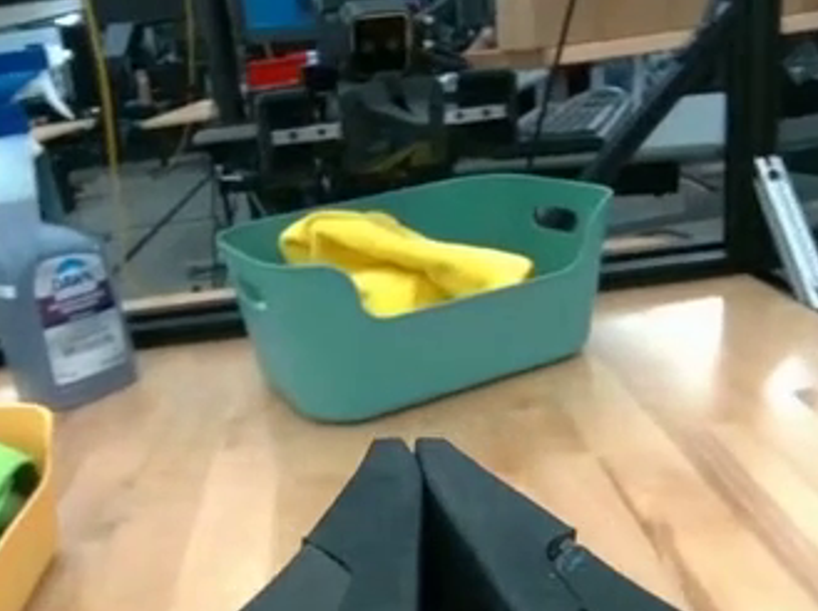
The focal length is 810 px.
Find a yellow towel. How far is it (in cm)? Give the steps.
Position in the image: (411, 271)
Edge pixels: (281, 234), (473, 293)
Apparent size = √((473 - 281)² + (293 - 234)²) = 201 px
Real size ≈ 15.3 cm
Depth = focal length · real size / apparent size = 810 · 15.3 / 201 = 61.7 cm
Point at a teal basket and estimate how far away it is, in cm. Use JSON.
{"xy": [354, 366], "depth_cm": 54.4}
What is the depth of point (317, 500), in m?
0.480
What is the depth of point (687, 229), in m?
0.898
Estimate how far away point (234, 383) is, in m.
0.681
